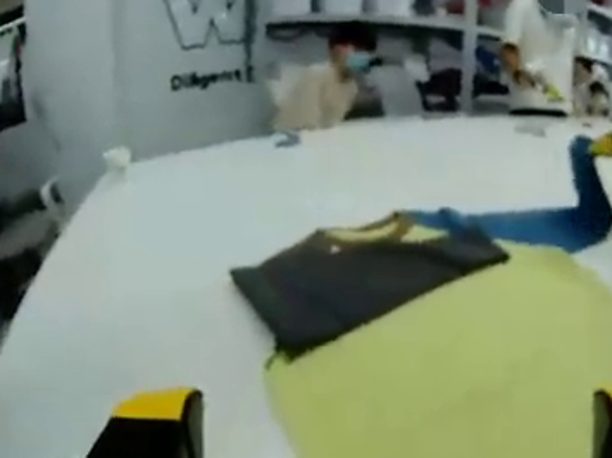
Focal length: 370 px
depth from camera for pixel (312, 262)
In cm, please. It's roughly 43.7 cm from the lens.
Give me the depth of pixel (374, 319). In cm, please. Around 33.1 cm.
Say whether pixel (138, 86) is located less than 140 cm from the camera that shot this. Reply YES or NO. NO
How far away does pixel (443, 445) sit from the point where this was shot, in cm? 20.3 cm from the camera.
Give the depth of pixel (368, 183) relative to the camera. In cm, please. Roughly 65.9 cm.
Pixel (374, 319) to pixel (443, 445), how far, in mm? Somewhere around 144 mm.
